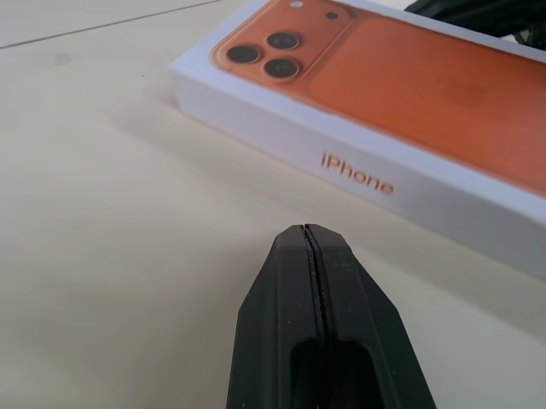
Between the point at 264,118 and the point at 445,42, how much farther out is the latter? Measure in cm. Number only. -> 2.1
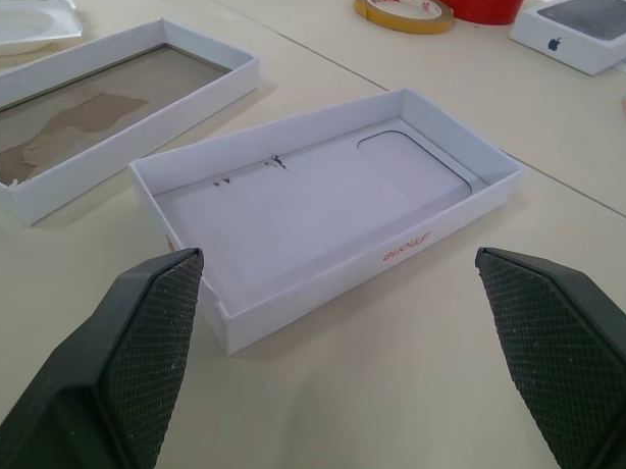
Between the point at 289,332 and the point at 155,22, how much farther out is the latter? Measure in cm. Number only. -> 15.1
